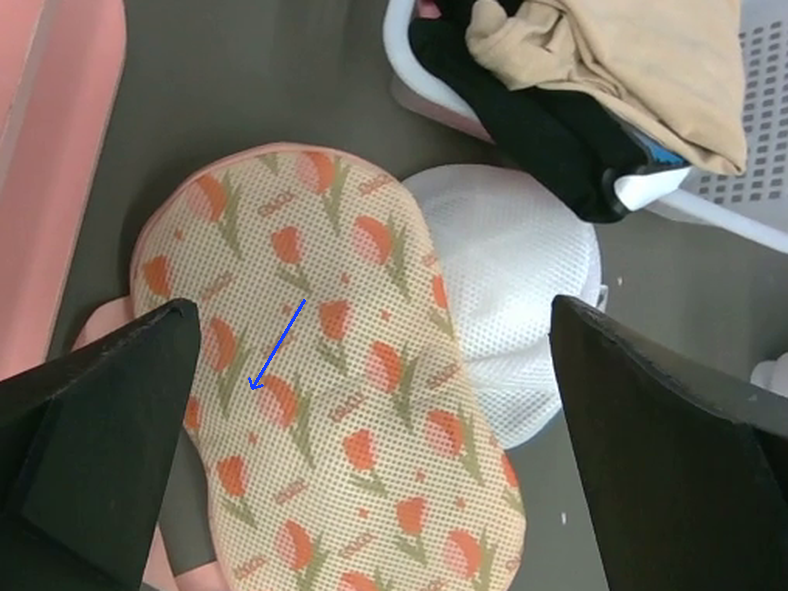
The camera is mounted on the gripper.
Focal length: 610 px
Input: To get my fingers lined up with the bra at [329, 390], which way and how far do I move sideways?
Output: 2.3 cm left.
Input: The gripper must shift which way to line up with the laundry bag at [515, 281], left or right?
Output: Right.
